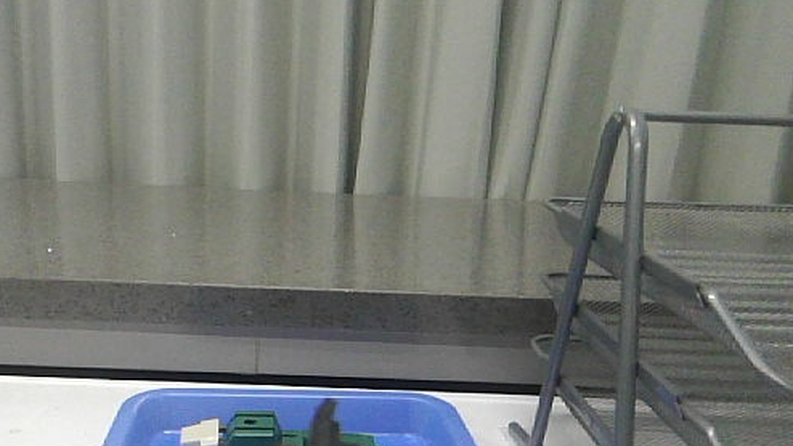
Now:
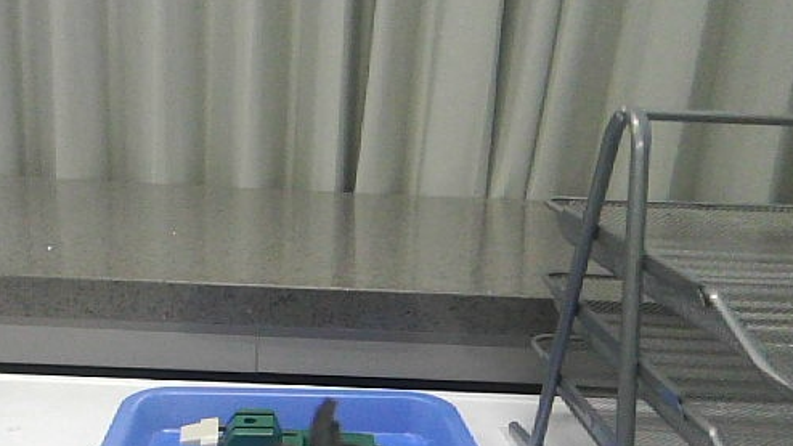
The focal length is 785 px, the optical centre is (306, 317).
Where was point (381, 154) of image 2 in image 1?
[381, 155]
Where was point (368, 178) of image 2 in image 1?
[368, 180]
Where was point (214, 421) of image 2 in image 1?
[214, 422]
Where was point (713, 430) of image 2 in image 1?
[711, 430]
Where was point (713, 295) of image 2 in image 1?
[711, 296]
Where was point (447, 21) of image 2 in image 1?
[446, 22]
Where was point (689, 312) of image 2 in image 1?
[687, 312]
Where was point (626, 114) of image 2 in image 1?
[624, 115]
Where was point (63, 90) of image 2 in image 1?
[63, 92]
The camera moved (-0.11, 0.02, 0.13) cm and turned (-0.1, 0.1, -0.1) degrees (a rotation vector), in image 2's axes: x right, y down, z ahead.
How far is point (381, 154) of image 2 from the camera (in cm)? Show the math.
Match in image 1: (381, 155)
Lens distortion: small
Without the rotation = (381, 155) rotated by (0.1, -0.1, 0.1) degrees = (380, 154)
Shift in x = 380 - 381 = -1 px, too small to triangulate
Depth ≈ 128.8 cm
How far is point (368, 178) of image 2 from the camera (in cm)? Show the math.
Match in image 1: (368, 180)
Lens distortion: small
Without the rotation = (368, 180) rotated by (0.1, -0.1, 0.1) degrees = (367, 179)
Shift in x = 367 - 368 = -1 px, too small to triangulate
Depth ≈ 128.6 cm
